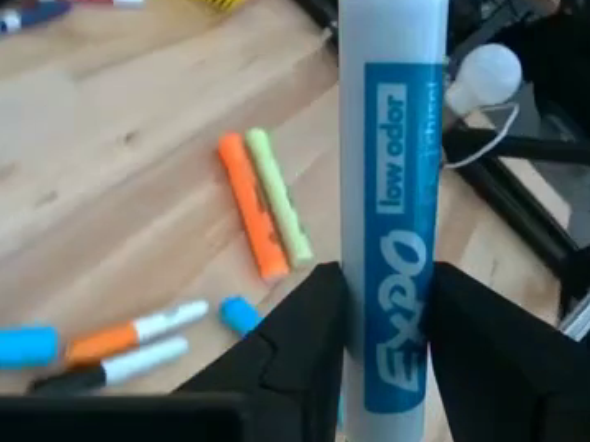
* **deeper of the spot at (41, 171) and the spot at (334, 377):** the spot at (41, 171)
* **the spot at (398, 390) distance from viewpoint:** 101 millimetres
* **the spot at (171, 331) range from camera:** 326 millimetres
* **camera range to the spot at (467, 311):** 81 millimetres
